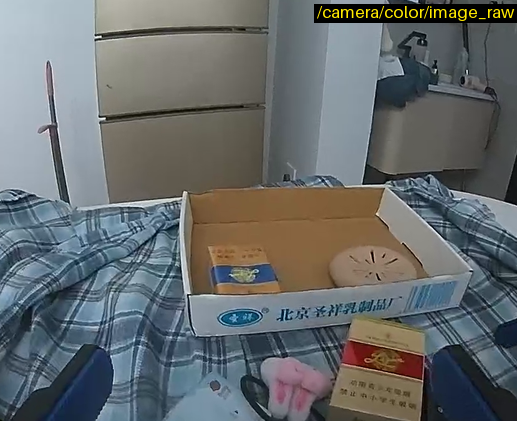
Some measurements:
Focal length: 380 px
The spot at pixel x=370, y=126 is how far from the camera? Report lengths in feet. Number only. 4.9
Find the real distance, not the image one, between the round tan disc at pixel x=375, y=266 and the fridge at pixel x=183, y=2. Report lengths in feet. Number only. 3.2
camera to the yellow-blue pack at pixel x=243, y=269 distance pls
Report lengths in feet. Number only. 1.1
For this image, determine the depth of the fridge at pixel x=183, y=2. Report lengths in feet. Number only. 3.3
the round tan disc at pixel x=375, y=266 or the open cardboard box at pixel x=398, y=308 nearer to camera open cardboard box
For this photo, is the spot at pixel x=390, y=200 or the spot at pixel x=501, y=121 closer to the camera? spot at pixel x=390, y=200
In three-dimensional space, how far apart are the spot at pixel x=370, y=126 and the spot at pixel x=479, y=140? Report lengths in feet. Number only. 2.4
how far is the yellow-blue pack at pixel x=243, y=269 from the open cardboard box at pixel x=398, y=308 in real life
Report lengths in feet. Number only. 0.4
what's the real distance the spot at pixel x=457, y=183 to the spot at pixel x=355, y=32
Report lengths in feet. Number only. 4.5
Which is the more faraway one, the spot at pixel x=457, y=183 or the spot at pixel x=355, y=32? spot at pixel x=457, y=183
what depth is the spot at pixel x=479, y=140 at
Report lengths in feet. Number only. 5.7
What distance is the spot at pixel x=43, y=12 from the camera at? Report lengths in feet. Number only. 4.0
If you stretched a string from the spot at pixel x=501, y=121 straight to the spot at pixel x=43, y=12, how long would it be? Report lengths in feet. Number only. 7.7
